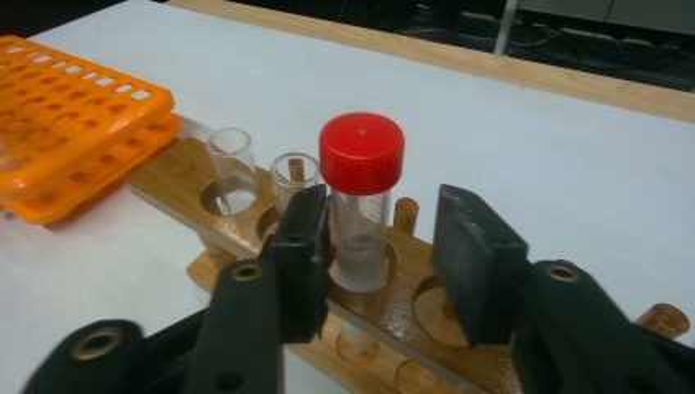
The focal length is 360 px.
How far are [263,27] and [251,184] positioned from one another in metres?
0.455

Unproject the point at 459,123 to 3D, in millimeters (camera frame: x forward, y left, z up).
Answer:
(303, -96, 62)

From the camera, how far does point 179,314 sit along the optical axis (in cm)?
19.6

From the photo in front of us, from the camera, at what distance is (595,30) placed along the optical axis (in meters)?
1.692

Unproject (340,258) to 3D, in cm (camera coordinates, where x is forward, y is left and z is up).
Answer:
(9.0, 0.2, -1.6)

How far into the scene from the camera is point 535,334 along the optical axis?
64mm

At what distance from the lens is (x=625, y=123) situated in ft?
0.963

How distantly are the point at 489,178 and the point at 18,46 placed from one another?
0.449m

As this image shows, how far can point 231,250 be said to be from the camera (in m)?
0.127

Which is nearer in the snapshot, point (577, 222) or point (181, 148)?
point (181, 148)

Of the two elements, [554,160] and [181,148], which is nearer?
[181,148]

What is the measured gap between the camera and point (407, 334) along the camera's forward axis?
9.9 centimetres

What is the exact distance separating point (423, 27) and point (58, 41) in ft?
5.842

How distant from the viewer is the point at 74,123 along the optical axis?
244 mm

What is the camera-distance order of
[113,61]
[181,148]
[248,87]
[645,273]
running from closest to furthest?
[181,148], [645,273], [248,87], [113,61]

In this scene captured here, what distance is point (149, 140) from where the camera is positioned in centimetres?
27.1

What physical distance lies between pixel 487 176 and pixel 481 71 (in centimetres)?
19.7

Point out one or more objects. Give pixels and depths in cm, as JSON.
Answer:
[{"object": "wooden rack", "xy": [189, 186], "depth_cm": 14.2}]
